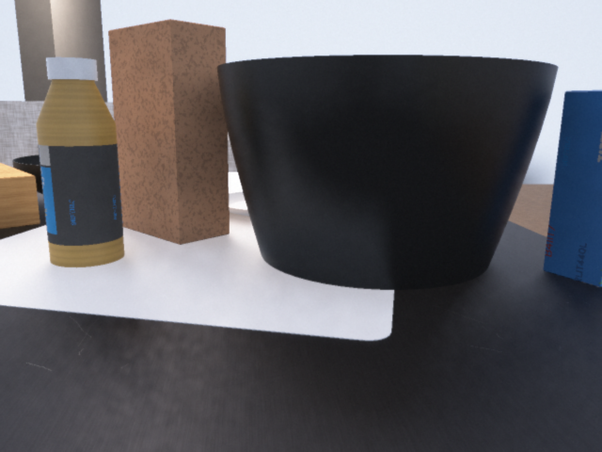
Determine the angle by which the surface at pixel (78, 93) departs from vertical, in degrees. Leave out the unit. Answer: 24
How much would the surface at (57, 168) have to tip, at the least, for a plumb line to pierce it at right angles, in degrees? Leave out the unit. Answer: 90
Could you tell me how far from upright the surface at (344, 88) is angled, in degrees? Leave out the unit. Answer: 6
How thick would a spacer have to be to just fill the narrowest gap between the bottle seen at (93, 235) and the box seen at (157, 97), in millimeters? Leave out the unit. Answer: 40
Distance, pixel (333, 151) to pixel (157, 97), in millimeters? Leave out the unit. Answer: 179
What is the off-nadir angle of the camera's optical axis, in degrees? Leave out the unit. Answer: 77
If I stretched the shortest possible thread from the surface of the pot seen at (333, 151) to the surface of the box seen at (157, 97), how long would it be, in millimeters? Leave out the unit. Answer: 12
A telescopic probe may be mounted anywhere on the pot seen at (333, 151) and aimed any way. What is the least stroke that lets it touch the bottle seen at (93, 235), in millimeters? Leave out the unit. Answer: 73
